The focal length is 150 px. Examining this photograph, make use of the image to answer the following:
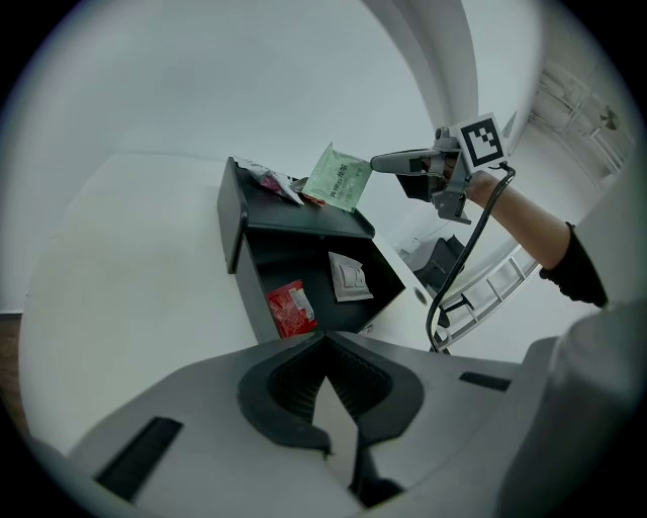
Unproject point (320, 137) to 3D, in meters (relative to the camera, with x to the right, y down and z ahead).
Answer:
(-0.007, -0.367, 0.387)

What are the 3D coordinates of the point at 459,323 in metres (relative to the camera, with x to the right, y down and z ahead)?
(1.665, 0.788, 1.418)

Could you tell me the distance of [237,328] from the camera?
0.127 metres

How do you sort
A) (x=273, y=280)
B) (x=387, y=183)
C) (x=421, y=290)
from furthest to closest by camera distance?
(x=387, y=183) > (x=421, y=290) > (x=273, y=280)

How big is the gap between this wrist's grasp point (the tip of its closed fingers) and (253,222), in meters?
0.113

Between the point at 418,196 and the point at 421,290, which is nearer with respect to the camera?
the point at 418,196

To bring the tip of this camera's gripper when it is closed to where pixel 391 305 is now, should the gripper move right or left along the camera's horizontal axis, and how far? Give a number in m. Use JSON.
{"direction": "right", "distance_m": 0.132}

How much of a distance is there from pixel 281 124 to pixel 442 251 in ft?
5.751

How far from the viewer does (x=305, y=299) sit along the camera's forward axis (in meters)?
0.174

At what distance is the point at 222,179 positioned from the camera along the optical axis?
7.27 inches

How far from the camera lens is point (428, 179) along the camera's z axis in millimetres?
189

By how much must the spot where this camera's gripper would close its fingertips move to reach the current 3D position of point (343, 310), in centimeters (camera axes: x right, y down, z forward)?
(2.0, 2.0, 10.0)

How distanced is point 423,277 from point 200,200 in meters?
1.747

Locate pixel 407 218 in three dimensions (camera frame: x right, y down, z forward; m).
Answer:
(0.741, -0.359, 1.215)

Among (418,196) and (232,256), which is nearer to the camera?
(232,256)

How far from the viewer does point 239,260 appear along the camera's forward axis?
0.457 ft

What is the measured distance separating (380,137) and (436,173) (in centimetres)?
46.8

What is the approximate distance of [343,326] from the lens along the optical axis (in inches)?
7.53

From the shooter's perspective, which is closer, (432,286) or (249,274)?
(249,274)

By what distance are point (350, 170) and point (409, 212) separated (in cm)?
120.0

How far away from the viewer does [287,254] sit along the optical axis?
0.729 ft

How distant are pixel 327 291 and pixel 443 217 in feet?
0.715

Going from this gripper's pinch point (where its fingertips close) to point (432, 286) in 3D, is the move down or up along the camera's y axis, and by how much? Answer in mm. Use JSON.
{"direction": "down", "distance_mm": 256}

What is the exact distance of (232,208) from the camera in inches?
5.52

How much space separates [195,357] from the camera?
90mm

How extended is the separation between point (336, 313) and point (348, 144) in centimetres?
53.3

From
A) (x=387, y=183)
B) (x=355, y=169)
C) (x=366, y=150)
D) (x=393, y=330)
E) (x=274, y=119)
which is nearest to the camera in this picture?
(x=355, y=169)
